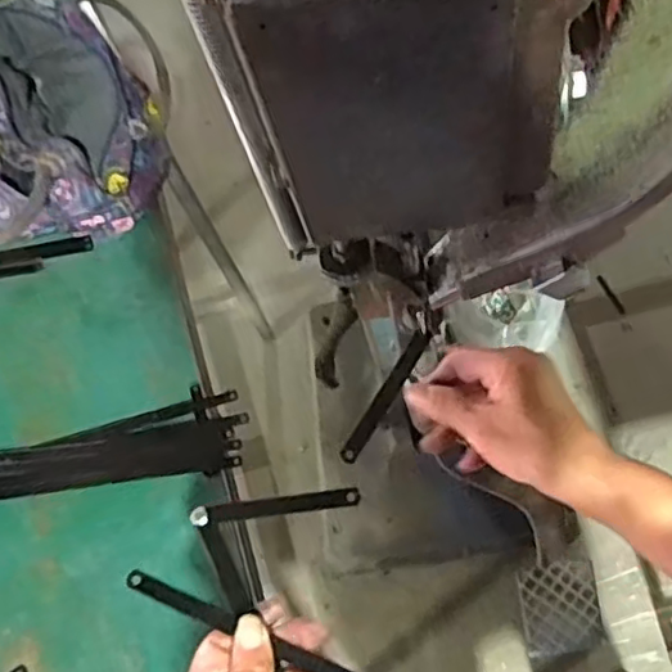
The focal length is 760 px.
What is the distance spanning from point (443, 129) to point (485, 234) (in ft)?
0.397

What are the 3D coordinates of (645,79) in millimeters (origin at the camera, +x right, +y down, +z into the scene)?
(119, -96, 279)

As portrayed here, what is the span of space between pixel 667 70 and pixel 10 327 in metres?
0.783

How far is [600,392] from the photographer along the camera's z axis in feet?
5.083

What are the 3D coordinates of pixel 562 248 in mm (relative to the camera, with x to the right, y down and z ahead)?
(106, -39, 340)

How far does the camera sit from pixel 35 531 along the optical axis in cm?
79.6

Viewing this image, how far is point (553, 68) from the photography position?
0.790 ft

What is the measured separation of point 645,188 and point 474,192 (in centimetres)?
6.9

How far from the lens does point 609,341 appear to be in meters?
1.574

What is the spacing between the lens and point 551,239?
1.102 feet

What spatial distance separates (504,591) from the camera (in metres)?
1.408

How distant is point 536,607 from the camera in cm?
126.0

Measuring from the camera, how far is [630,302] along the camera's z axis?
1588 mm

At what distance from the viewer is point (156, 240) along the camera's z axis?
0.935 meters

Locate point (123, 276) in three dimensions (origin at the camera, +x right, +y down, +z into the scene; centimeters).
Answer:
(-22.2, -6.1, 91.8)

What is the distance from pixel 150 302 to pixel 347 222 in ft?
1.998
